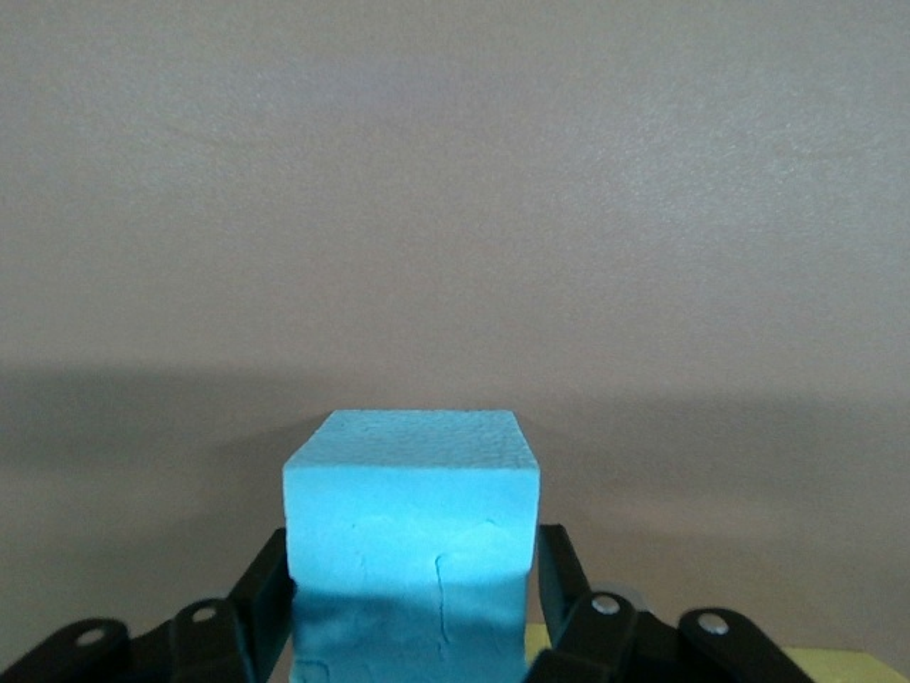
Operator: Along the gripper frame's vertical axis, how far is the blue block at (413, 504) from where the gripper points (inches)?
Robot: 1.1 up
